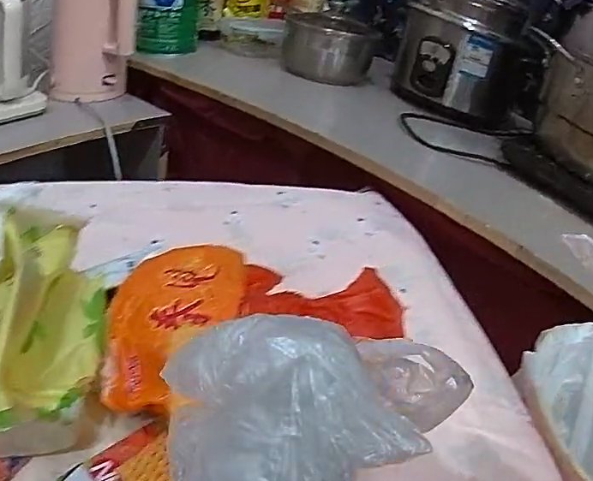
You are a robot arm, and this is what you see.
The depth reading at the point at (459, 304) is 0.474 m.
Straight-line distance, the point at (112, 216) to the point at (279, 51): 0.707 m.
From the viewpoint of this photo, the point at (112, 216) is 0.502 m away.
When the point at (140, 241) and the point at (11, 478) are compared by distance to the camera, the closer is the point at (11, 478).
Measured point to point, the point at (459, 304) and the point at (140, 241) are 0.301 m apart.
